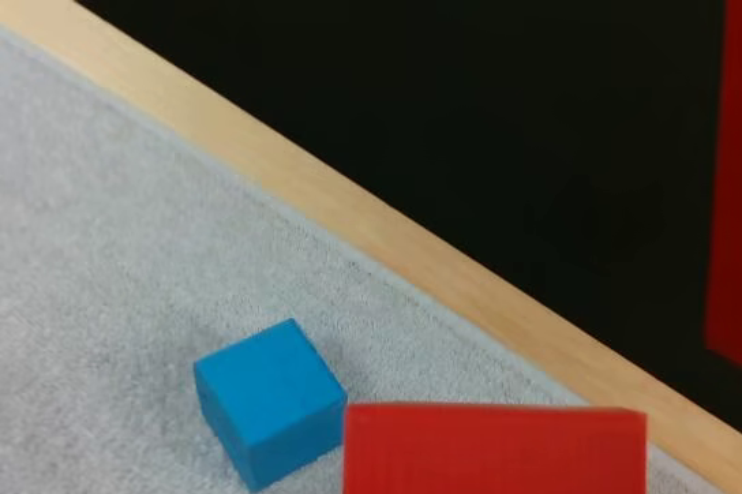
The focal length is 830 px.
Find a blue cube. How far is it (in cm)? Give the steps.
Position in the image: (270, 399)
Opposite edges: (237, 343), (309, 462)
Span in the image = √((309 − 237)² + (462 − 343)²) = 139 px
True span ≈ 5.3 cm
Depth = focal length × true span / span in the image = 830 × 5.3 / 139 = 31.6 cm
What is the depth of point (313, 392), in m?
0.29
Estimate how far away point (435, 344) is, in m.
0.36
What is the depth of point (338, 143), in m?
0.44
